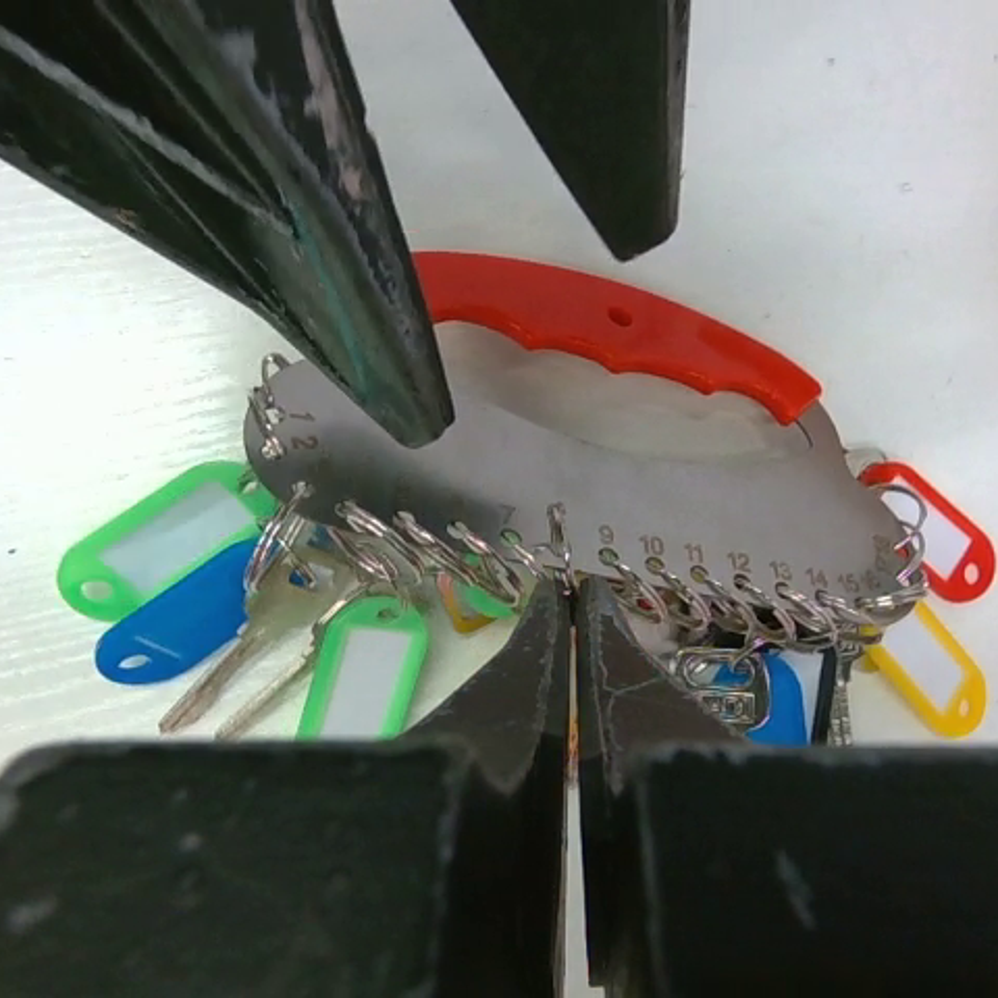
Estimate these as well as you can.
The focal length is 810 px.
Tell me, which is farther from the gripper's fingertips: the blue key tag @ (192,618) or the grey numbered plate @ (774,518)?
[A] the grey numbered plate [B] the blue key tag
B
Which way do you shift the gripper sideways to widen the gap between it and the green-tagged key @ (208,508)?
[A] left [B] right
B
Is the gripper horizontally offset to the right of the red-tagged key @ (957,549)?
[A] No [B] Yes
A
